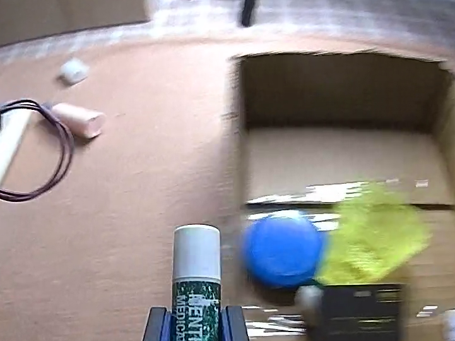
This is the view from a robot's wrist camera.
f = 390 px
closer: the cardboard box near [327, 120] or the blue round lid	blue round lid
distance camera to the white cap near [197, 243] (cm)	11.7
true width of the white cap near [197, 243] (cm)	1.4
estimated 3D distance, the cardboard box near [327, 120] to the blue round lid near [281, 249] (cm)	11.7
